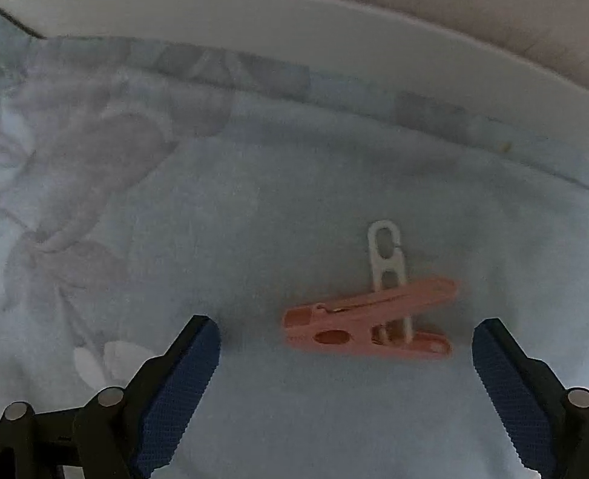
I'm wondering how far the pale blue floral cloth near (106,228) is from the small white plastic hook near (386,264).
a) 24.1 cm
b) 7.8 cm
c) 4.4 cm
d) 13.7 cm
b
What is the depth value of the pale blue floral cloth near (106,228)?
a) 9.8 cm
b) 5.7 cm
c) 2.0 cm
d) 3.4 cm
a
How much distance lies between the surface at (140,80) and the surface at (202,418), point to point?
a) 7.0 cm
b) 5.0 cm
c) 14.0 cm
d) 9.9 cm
d
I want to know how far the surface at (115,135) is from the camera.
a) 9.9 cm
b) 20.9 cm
a
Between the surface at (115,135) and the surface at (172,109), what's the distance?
1.9 cm.
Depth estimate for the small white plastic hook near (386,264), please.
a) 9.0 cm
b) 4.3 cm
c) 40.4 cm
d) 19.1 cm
a
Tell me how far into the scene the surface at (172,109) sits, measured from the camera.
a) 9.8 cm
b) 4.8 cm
a
